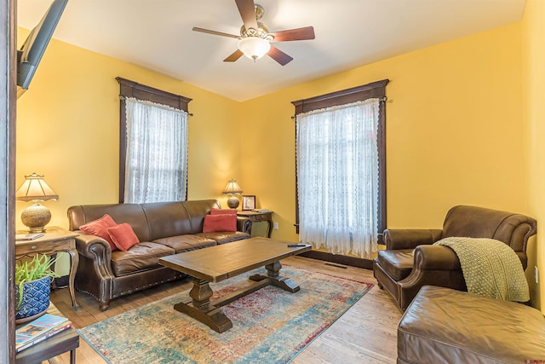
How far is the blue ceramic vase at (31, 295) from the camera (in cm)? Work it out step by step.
Endpoints: (50, 277), (16, 319)
Real size ≈ 23.8 cm
Apparent size = √((50 − 16)² + (319 − 277)²) = 54 px
Focal length ≈ 260 px
Distance = focal length × real size / apparent size = 260 × 23.8 / 54 = 114.6 cm
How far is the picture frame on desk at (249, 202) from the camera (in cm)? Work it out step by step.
Endpoints: (248, 195), (248, 210)
Real size ≈ 29.9 cm
Apparent size = 210 − 195 = 15 px
Distance = focal length × real size / apparent size = 260 × 29.9 / 15 = 518.3 cm
